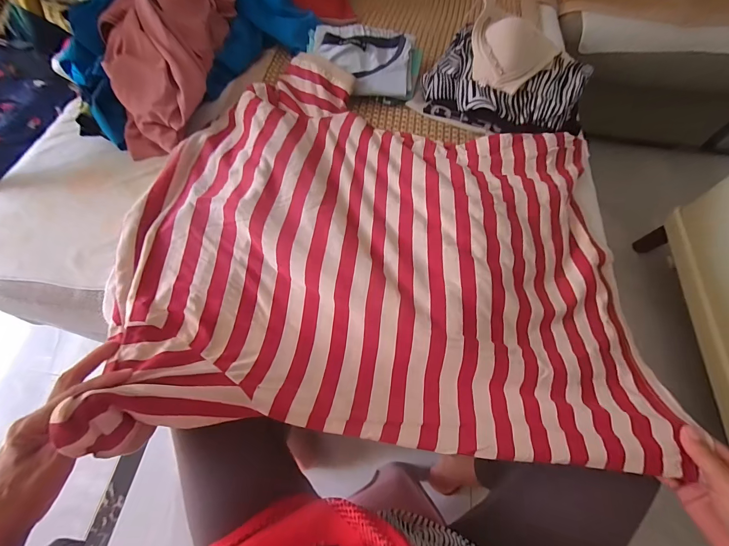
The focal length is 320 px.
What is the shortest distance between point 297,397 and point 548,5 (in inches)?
45.19

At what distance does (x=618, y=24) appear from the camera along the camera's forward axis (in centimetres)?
97.6

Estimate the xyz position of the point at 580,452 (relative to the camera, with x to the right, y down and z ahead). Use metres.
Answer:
(0.238, 0.198, 0.353)

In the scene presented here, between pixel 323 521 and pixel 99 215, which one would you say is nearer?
pixel 323 521

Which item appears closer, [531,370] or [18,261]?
[531,370]

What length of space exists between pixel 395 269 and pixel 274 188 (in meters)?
0.230

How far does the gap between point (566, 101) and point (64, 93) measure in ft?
3.372

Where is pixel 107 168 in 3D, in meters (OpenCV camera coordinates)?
(-0.438, -0.177, 0.546)

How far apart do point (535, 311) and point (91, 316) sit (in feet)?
2.079

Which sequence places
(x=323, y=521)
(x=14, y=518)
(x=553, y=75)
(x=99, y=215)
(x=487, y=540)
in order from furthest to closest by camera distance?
1. (x=553, y=75)
2. (x=99, y=215)
3. (x=487, y=540)
4. (x=323, y=521)
5. (x=14, y=518)

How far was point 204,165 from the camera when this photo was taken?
0.534m

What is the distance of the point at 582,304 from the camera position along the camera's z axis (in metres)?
0.450

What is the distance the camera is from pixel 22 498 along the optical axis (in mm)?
266

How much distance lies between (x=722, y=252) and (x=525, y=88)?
2.148ft

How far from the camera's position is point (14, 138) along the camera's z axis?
61.4 cm

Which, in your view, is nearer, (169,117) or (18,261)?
(18,261)

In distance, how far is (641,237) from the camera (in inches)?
38.79

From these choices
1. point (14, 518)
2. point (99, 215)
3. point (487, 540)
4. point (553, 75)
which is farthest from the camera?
point (553, 75)

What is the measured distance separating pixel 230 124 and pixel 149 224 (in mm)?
237

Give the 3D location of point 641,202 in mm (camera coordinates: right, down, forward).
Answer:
(1002, -256, 1163)

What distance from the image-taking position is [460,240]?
45.9 centimetres

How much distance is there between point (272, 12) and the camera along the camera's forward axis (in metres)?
0.678

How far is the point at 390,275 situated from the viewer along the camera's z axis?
439mm
